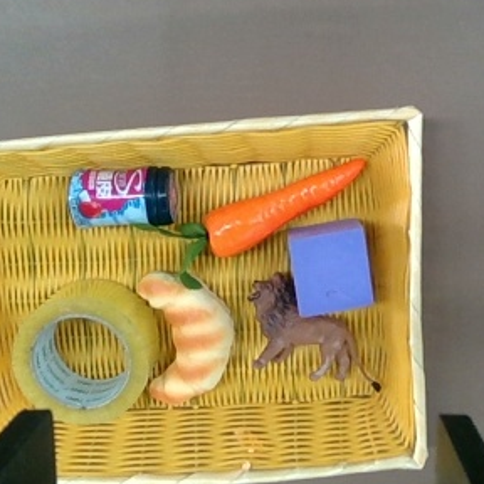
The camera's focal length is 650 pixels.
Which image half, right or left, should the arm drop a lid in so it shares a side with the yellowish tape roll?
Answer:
left
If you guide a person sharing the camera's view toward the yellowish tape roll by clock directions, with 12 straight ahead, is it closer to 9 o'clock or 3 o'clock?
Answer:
9 o'clock
